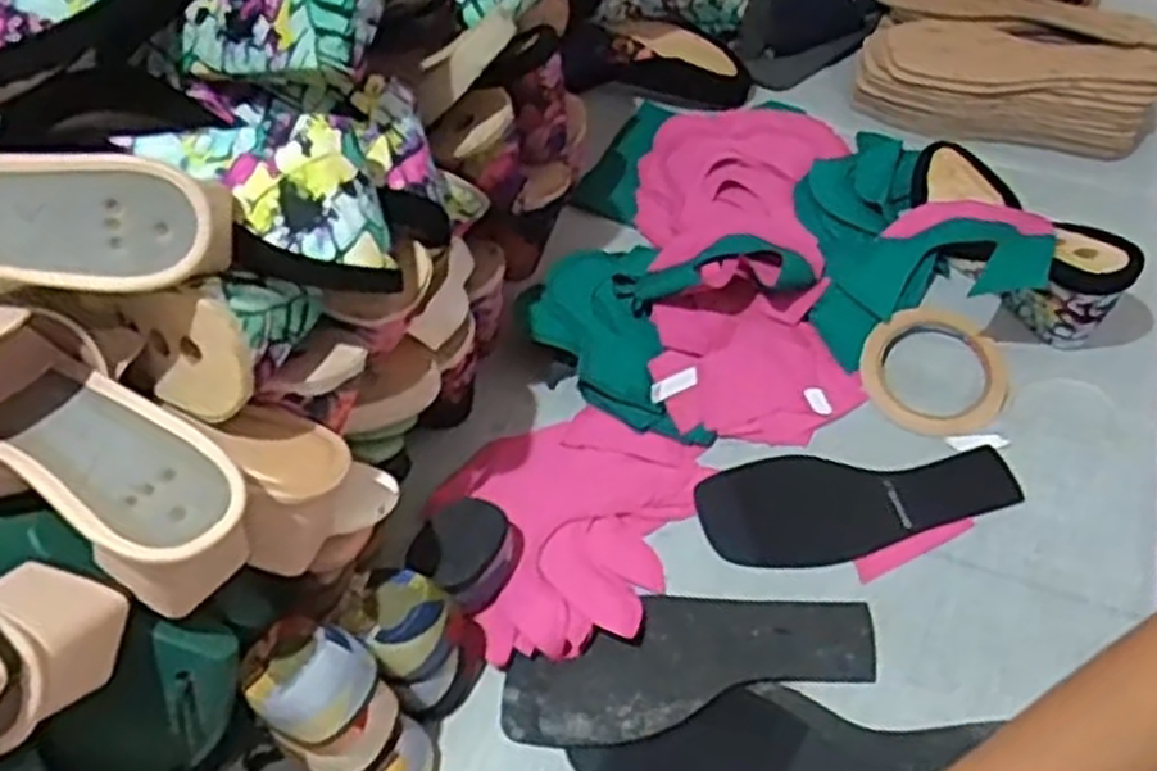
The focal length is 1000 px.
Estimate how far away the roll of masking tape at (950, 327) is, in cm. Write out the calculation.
Opposite edges: (858, 372), (1007, 372)
Actual size ≈ 10.5 cm
Size in the image = 1007 - 858 = 149 px
Depth = focal length × actual size / size in the image = 1000 × 10.5 / 149 = 70.5 cm
